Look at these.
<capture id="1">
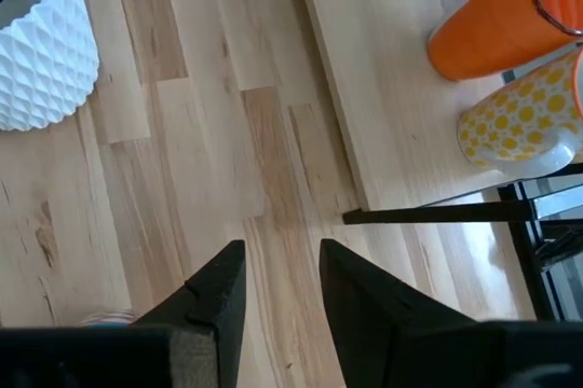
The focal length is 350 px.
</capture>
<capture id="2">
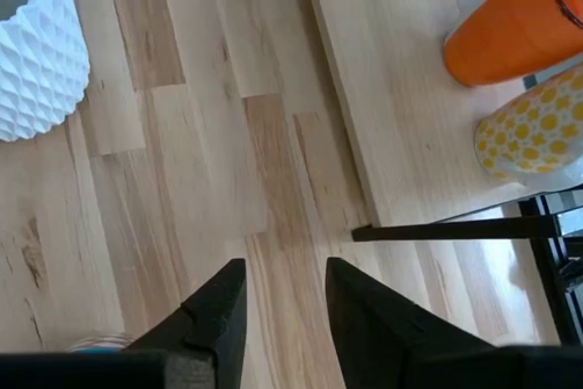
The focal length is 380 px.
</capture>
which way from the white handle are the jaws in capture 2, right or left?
Left.
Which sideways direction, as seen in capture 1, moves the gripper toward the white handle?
Right.
